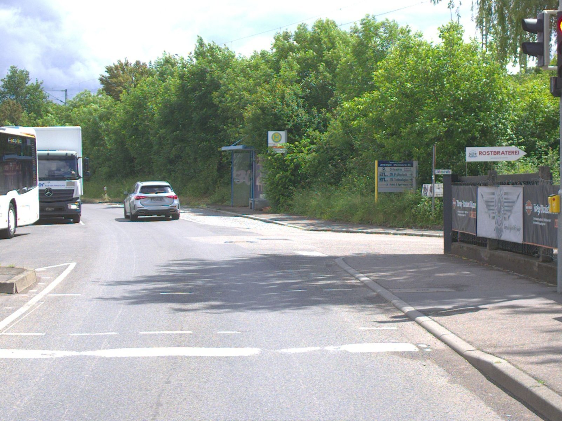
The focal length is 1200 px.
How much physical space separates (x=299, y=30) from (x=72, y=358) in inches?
1835

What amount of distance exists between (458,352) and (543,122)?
33647 millimetres

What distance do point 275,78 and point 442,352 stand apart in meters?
45.1

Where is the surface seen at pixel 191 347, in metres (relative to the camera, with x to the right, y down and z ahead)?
(-0.81, 1.22, 10.79)

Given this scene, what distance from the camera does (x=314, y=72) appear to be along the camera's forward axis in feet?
175

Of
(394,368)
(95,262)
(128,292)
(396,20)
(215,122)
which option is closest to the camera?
(394,368)

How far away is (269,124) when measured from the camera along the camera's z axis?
5095 cm

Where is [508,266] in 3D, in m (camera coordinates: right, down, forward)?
(3.40, 0.83, 18.04)

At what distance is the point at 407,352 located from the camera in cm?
1044

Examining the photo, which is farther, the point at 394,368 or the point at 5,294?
the point at 5,294

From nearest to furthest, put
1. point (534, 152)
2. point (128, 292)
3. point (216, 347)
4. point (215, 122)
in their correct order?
point (216, 347) < point (128, 292) < point (534, 152) < point (215, 122)

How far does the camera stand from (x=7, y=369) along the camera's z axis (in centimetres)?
956

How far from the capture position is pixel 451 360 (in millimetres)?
9985

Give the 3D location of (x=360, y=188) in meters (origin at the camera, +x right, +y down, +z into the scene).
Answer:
(3.05, -0.83, 45.88)

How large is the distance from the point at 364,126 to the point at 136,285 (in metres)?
26.2

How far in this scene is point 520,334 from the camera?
11.0 m

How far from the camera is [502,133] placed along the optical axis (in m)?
40.8

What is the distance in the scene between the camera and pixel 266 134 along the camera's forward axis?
167 feet

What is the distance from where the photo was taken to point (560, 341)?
10290 millimetres

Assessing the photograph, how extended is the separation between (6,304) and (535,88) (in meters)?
35.2

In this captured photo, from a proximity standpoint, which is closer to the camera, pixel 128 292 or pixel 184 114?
pixel 128 292

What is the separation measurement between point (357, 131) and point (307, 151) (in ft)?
11.6

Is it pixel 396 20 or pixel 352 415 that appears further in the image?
pixel 396 20
